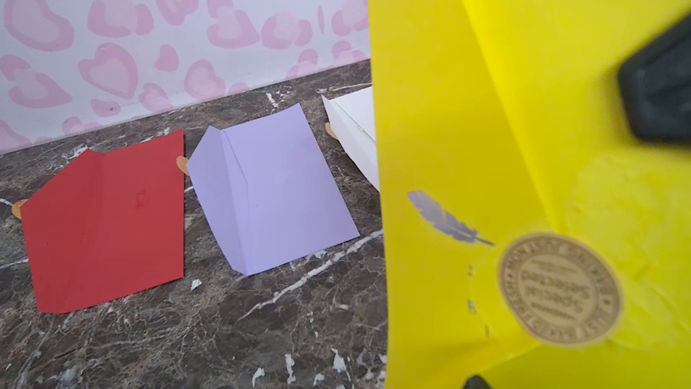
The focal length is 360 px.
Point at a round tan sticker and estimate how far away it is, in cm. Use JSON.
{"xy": [558, 283], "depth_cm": 8.0}
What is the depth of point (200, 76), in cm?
53.4
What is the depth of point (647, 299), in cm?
7.1
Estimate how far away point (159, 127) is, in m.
0.493
